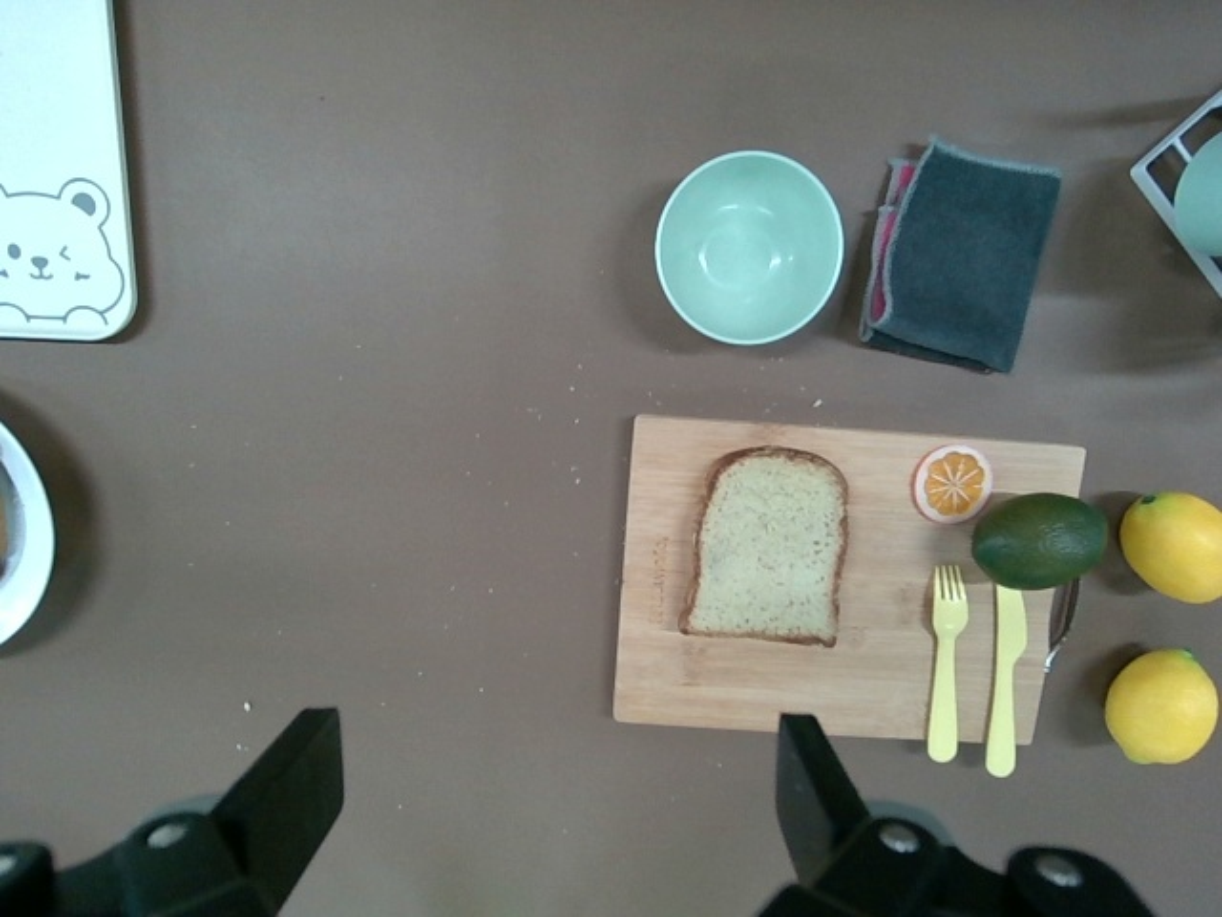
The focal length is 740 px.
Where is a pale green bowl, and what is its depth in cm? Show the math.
Position in the image: (749, 249)
Edges: (706, 332), (792, 161)
Size in the image = sqrt((792 - 706)^2 + (332 - 161)^2) = 191 px
Real size: about 12.0 cm
Depth = focal length * real size / size in the image = 740 * 12.0 / 191 = 46.5 cm
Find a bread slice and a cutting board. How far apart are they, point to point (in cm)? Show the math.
Bread slice: pixel (774, 511), depth: about 52.5 cm
Cutting board: pixel (863, 686), depth: about 56.7 cm
Difference in the image plane: about 15.9 cm
Depth difference = 56.7 - 52.5 = 4.2 cm
Distance = sqrt(difference in the image plane^2 + depth difference^2) = sqrt(15.9^2 + 4.2^2) = 16.4 cm
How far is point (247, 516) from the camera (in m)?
0.558
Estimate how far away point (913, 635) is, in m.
0.558
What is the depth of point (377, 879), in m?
0.612
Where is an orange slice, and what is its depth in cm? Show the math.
Position in the image: (951, 482)
Edges: (913, 483), (991, 483)
Size in the image = 991 - 913 = 78 px
Real size: about 5.7 cm
Depth = focal length * real size / size in the image = 740 * 5.7 / 78 = 54.1 cm
